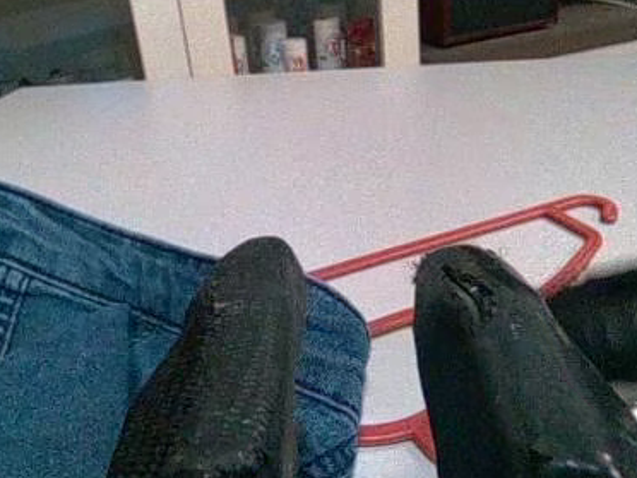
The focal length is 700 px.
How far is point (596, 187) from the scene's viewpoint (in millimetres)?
398

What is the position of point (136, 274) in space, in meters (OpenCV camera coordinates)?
(-0.081, 0.016, 0.305)

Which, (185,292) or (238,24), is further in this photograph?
(238,24)

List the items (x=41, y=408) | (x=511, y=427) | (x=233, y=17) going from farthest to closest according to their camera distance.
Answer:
1. (x=233, y=17)
2. (x=41, y=408)
3. (x=511, y=427)

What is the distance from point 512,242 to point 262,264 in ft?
0.932

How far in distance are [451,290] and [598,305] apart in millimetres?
116

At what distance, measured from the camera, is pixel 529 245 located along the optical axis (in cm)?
34.5

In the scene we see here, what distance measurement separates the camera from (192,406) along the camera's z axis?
0.064m

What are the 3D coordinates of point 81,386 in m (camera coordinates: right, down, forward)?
(-0.074, 0.046, 0.216)

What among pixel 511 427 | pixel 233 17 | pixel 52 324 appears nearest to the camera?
pixel 511 427

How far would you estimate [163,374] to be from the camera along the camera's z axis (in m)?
0.069

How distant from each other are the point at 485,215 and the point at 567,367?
0.322m

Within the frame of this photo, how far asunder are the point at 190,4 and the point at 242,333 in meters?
0.954

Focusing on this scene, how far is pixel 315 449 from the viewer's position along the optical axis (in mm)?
203

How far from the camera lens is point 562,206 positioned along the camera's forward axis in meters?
0.377

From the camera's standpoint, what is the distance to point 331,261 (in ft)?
1.147

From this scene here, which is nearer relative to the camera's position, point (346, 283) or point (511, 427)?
point (511, 427)

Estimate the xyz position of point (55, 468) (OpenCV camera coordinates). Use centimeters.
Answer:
(-6.8, 5.9, 17.8)

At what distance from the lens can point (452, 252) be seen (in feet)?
0.298

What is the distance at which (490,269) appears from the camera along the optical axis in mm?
86

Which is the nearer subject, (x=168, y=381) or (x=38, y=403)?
(x=168, y=381)

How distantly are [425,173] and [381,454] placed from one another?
0.247 metres

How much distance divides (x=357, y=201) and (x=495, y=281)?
0.333 metres
